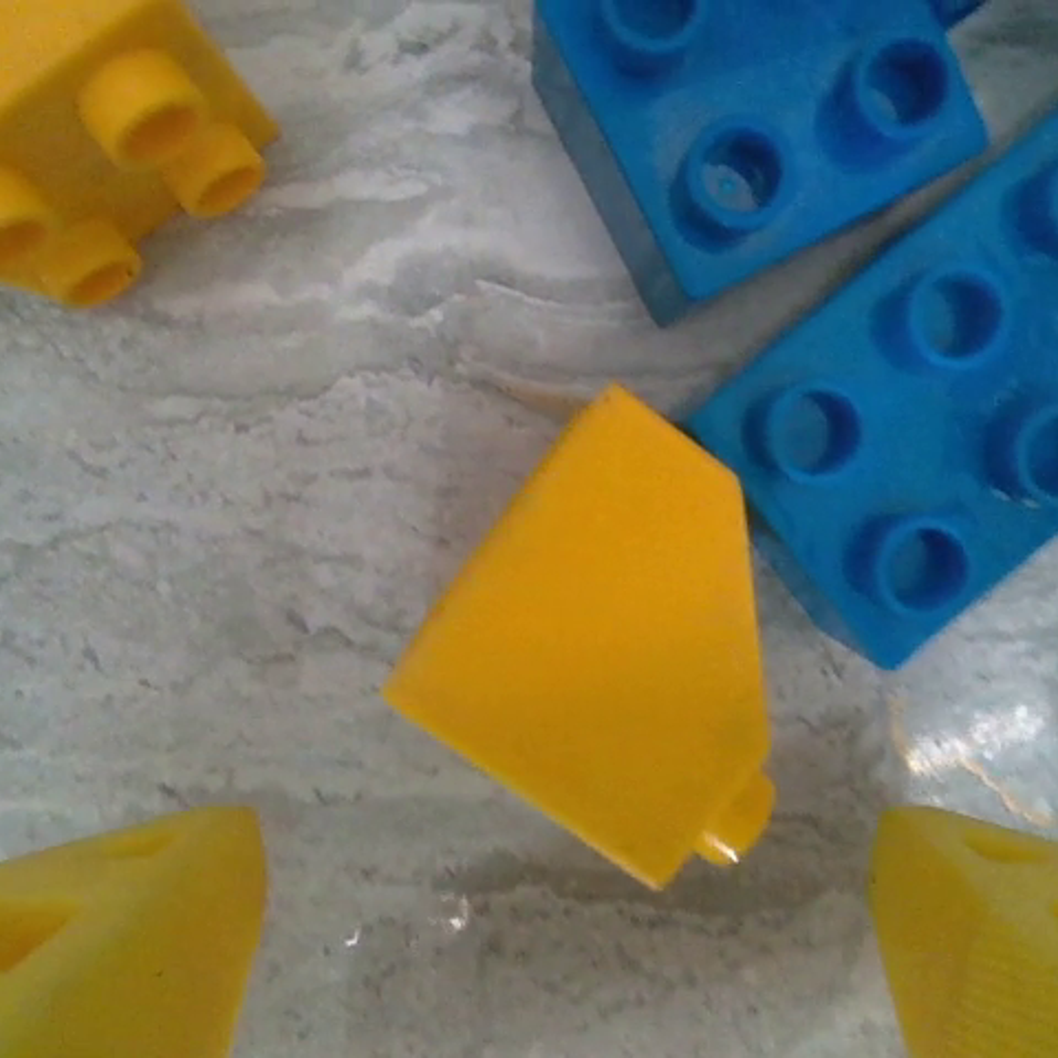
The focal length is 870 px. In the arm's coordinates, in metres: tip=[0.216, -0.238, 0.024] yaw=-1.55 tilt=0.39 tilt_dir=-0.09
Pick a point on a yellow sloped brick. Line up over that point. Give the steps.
Yellow sloped brick: at (587, 629)
Spot straight below the gripper: (561, 818)
Offset right in the picture ≈ 0.001 m
Offset up in the picture ≈ 0.028 m
Picture right, in the arm's axes = (cos(yaw), sin(yaw)) = (cos(-1.55), sin(-1.55)) = (0.021, -1.000)
Picture up, in the arm's axes = (-sin(yaw), cos(yaw)) = (1.000, 0.021)
Move = offset right × picture right + offset up × picture up = 0.001 × (0.021, -1.000) + 0.028 × (1.000, 0.021) = (0.028, 0.000) m
Target = tip + move = (0.216, -0.238) + (0.028, 0.000) = (0.244, -0.238) m
Distance to move = √(0.028² + 0.000²) = 0.028 m
Lined up before the move (within 0.02 m)? 0.028 ≥ 0.02, so no
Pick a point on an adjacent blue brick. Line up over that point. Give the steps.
Adjacent blue brick: at (1006, 419)
Spot straight below the gripper: (561, 818)
Offset right in the picture ≈ 0.040 m
Offset up in the picture ≈ 0.045 m
Picture right, in the arm's axes = (cos(yaw), sin(yaw)) = (cos(-1.55), sin(-1.55)) = (0.021, -1.000)
Picture up, in the arm's axes = (-sin(yaw), cos(yaw)) = (1.000, 0.021)
Move = offset right × picture right + offset up × picture up = 0.040 × (0.021, -1.000) + 0.045 × (1.000, 0.021) = (0.046, -0.039) m
Target = tip + move = (0.216, -0.238) + (0.046, -0.039) = (0.262, -0.277) m
Distance to move = √(0.046² + (-0.039)²) = 0.060 m
Lined up before the move (within 0.02 m)? 0.060 ≥ 0.02, so no
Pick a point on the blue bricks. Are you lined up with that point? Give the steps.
Blue bricks: at (1028, 375)
Spot straight below the gripper: (561, 818)
Offset right in the picture ≈ 0.042 m
Offset up in the picture ≈ 0.049 m
Picture right, in the arm's axes = (cos(yaw), sin(yaw)) = (cos(-1.55), sin(-1.55)) = (0.021, -1.000)
Picture up, in the arm's axes = (-sin(yaw), cos(yaw)) = (1.000, 0.021)
Move = offset right × picture right + offset up × picture up = 0.042 × (0.021, -1.000) + 0.049 × (1.000, 0.021) = (0.050, -0.041) m
Target = tip + move = (0.216, -0.238) + (0.050, -0.041) = (0.266, -0.279) m
Distance to move = √(0.050² + (-0.041)²) = 0.065 m
Lined up (within 0.02 m)? 0.065 ≥ 0.02, so no
